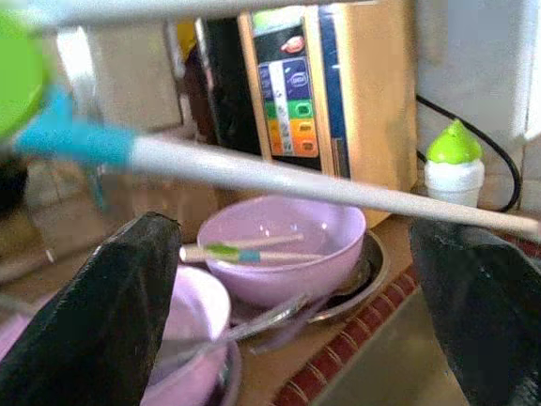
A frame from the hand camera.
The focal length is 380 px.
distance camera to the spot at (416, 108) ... 45 centimetres
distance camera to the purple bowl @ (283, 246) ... 33 centimetres
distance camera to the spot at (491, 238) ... 8 centimetres
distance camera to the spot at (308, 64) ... 35 centimetres
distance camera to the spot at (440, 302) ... 8 centimetres
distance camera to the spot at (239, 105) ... 44 centimetres
